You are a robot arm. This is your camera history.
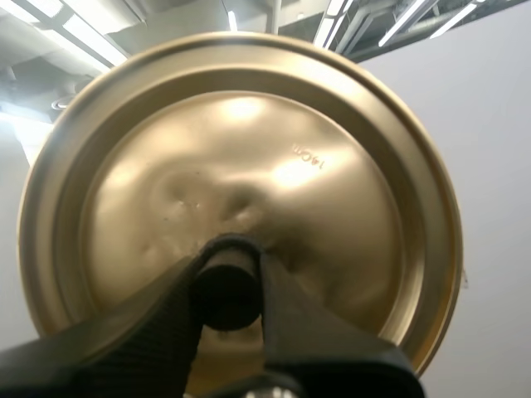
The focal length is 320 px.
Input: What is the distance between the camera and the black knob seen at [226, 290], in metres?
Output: 0.107
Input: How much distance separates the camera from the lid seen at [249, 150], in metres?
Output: 0.134
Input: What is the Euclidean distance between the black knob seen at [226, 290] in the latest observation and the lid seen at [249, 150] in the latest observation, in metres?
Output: 0.058
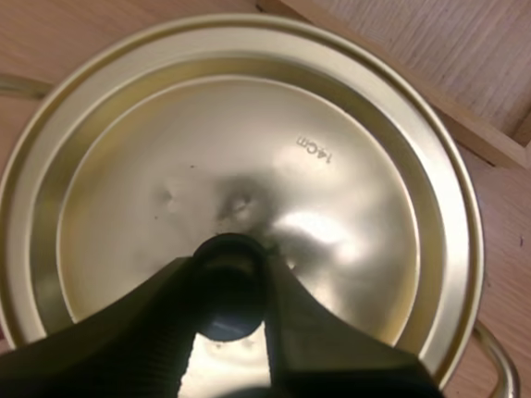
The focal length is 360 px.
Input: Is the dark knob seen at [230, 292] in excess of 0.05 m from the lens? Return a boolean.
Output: True
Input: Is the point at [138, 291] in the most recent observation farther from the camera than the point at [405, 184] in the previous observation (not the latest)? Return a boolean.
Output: False
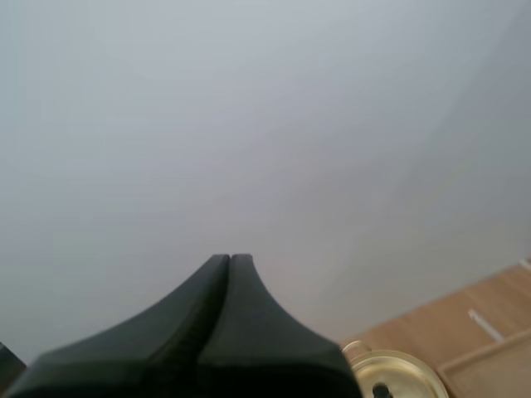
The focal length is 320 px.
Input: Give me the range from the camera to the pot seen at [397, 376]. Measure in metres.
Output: 0.489
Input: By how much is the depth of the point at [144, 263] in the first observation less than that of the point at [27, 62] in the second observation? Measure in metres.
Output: 0.042
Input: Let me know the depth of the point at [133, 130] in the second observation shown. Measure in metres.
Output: 0.133
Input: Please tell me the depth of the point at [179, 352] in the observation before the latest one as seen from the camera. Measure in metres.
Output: 0.105
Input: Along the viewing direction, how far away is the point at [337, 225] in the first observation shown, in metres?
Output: 0.135
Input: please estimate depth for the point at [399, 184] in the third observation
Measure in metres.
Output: 0.568
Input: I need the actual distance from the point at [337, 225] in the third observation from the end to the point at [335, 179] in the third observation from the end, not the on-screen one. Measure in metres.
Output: 0.019
